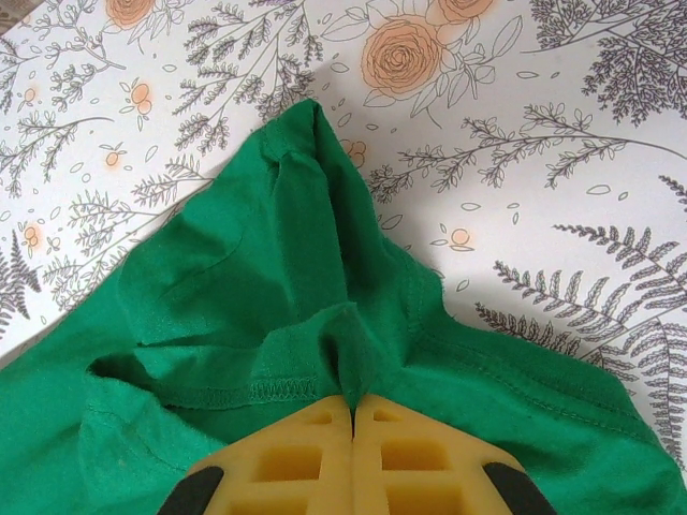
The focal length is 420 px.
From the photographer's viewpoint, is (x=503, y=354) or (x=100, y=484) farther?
(x=100, y=484)

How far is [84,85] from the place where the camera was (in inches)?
10.40

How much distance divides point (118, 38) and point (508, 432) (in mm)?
306

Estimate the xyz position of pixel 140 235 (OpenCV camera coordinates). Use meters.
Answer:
(-0.120, -0.013, 0.241)

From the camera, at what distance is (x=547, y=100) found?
180mm

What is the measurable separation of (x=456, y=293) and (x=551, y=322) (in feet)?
0.13

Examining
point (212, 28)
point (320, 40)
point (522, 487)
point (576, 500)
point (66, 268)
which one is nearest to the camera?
point (522, 487)

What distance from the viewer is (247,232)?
21.4 cm

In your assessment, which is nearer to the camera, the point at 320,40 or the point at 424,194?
the point at 424,194

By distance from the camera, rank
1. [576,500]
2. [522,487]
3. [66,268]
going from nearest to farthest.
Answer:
1. [522,487]
2. [576,500]
3. [66,268]

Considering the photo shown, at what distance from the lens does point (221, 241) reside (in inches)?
8.59

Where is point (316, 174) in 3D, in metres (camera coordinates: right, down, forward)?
(-0.014, -0.037, 0.188)

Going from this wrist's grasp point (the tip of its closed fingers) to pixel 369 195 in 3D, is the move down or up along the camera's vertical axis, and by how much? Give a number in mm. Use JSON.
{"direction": "up", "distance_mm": 63}

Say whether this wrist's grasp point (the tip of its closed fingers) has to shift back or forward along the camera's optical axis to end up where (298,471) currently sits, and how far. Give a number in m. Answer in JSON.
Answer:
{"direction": "back", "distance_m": 0.020}

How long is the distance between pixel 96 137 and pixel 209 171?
3.50 inches

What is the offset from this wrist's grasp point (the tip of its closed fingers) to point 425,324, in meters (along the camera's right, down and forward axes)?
(0.033, -0.007, 0.088)

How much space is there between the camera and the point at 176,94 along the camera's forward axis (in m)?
0.24

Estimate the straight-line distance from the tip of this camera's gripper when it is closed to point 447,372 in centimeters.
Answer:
8.6

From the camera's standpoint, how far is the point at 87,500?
234 millimetres

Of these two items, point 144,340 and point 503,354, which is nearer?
point 503,354

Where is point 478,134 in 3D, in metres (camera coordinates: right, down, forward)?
(0.059, -0.055, 0.188)

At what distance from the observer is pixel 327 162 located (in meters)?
0.20

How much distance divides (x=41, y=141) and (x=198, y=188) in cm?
13.0

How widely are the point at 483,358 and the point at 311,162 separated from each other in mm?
112

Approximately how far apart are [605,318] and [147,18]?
0.29 m

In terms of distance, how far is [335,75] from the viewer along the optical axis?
212 millimetres

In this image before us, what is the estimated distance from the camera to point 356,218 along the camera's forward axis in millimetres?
188
